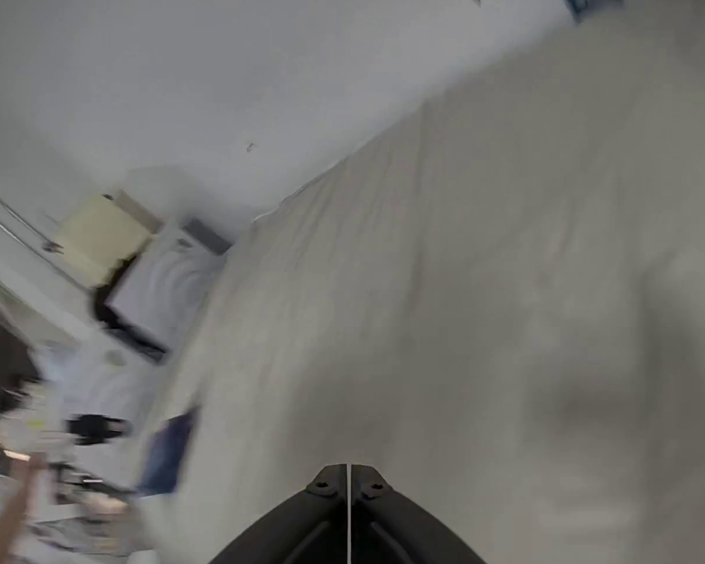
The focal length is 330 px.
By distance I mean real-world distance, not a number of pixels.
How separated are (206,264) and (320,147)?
84.6 cm

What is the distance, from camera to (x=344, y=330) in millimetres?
454

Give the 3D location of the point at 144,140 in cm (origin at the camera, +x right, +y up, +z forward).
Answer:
(-96.8, 70.5, 130.6)

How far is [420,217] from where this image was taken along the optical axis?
0.50m

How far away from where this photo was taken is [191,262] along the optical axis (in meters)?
1.53

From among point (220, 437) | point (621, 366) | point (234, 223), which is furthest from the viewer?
point (234, 223)

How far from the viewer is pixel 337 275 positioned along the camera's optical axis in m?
0.57

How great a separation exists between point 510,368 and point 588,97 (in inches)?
17.10

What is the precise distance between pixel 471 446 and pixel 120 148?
1.89 metres

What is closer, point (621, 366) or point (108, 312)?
point (621, 366)

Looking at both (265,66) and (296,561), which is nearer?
(296,561)

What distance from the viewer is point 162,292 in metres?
1.38

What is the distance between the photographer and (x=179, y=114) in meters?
1.17

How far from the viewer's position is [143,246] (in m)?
1.58

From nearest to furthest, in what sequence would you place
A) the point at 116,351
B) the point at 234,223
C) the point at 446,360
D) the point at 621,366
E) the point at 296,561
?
the point at 296,561
the point at 621,366
the point at 446,360
the point at 116,351
the point at 234,223

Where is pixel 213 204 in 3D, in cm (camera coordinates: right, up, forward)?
(-68.8, 40.4, 156.2)

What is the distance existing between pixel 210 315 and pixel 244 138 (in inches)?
28.26

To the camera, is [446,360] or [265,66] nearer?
[446,360]

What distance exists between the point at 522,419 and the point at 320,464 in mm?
219

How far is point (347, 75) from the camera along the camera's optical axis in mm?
950

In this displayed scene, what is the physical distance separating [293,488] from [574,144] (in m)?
0.54

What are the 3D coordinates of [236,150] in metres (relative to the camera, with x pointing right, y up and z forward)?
(-0.477, 0.562, 1.280)

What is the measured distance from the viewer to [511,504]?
182mm
